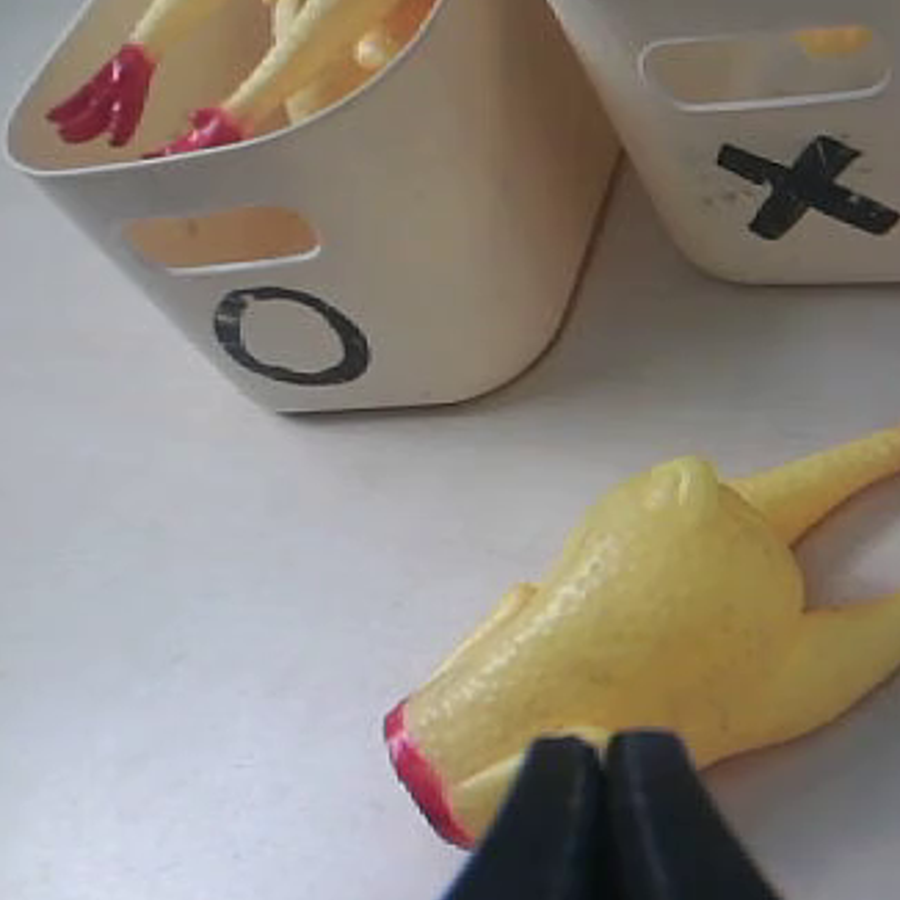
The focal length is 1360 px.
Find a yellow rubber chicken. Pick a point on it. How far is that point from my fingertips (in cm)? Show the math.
Where the fingertips would meet: pixel (597, 830), depth ~ 12.0 cm
Yellow rubber chicken: pixel (666, 622), depth ~ 36.7 cm
Ahead = object depth - fingertip depth = 36.7 - 12.0 = 24.7 cm
Right of the fingertips ~ 1.8 cm
Down from the fingertips ~ 1.0 cm
Total distance = sqrt(ahead**2 + right**2 + down**2) = sqrt(24.7**2 + 1.8**2 + 1.0**2) = 24.8 cm
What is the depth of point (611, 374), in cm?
51.1
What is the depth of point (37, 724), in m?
0.506
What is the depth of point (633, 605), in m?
0.364
